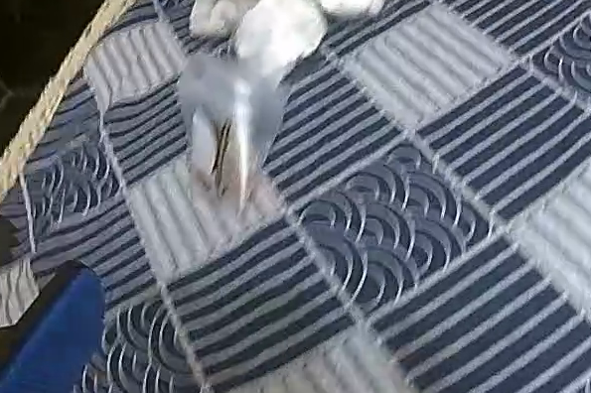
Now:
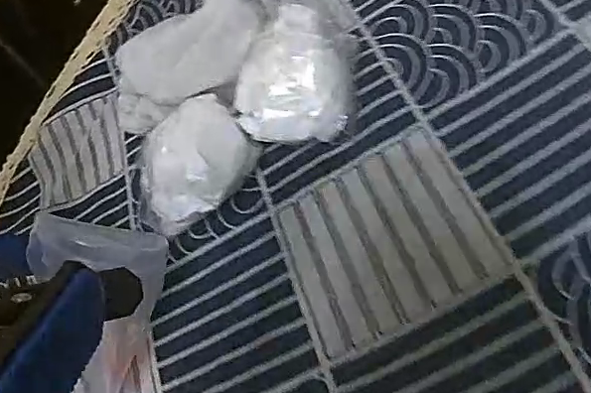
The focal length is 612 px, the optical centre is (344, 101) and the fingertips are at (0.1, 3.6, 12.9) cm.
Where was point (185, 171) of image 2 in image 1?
[286, 30]
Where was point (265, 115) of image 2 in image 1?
out of view
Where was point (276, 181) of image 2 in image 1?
[337, 46]
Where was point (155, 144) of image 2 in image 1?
[253, 19]
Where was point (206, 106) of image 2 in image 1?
out of view
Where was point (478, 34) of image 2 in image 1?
out of view
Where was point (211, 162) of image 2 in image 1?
[304, 20]
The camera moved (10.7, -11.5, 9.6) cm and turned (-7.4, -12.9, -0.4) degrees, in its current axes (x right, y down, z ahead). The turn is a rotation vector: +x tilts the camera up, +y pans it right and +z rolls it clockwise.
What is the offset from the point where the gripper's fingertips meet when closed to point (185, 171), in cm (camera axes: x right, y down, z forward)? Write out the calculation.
In image 1: (286, 30)
Lens distortion: small
Without the rotation = (286, 30) rotated by (7.4, 12.9, 0.4) degrees = (426, -53)
Parallax in x = 426 − 185 = 241 px
Pixels from centre = 426 − 344 = 82 px
Depth = (focal length × move right − pixels from centre × move ahead) / parallax = (612 × 10.7 − 82 × 9.6) / 241 = (6548.4 − 787.2) / 241 = 5761.2 / 241 = 23.9 cm
Right of the camera ≈ -6.4 cm
Down from the camera ≈ 2.8 cm
Offset = (right, down, depth) − fingertips = (-6.4, 2.8, 23.9) − (0.1, 3.6, 12.9) = (-6.5, -0.8, 11.0) cm
Between the fingers? no
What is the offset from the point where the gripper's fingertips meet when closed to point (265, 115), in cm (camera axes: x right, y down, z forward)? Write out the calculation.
In image 1: out of view, so can't triangulate
Estimated depth ≈ 23.7 cm
Right of the camera = (x − centre x) × depth / focal length = (265 − 344) × 23.7 / 612 = -3.1 cm
Down from the camera = (y − centre y) × depth / focal length = (115 − 101) × 23.7 / 612 = 0.5 cm
Offset = (right, down, depth) − fingertips = (-3.1, 0.5, 23.7) − (0.1, 3.6, 12.9) = (-3.2, -3.1, 10.8) cm
Between the fingers? no
